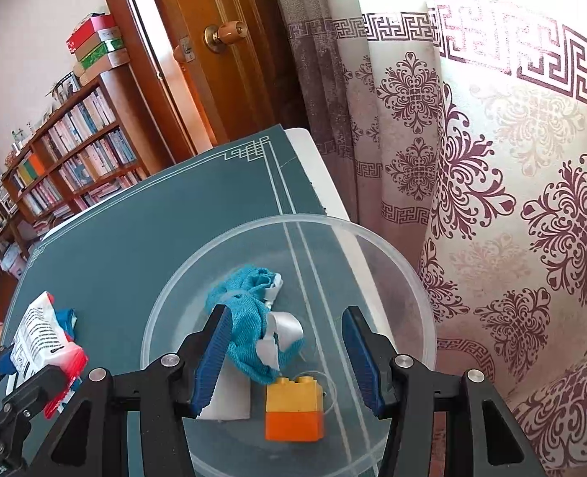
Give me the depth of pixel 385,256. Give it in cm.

About 19.1 cm

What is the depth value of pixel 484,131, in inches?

About 4.9 in

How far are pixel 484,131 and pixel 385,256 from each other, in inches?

About 4.8 in

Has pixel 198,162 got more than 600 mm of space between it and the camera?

No

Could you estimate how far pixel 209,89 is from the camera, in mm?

About 439 mm

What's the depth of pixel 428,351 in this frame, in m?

About 0.132 m

